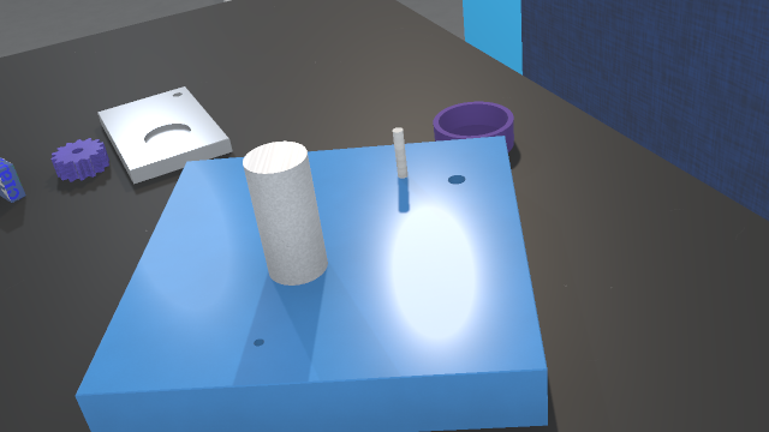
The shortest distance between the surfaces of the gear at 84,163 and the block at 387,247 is 101 mm.
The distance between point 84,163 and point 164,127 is 67 mm.
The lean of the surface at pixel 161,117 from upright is 90°.
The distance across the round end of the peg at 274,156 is 30 mm.
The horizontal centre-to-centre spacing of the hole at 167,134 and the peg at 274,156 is 241 mm.
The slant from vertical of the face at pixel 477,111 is 1°.
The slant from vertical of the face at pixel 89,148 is 90°.
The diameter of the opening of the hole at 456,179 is 10 mm.
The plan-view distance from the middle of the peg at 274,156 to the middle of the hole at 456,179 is 109 mm.
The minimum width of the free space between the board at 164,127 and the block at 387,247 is 56 mm.
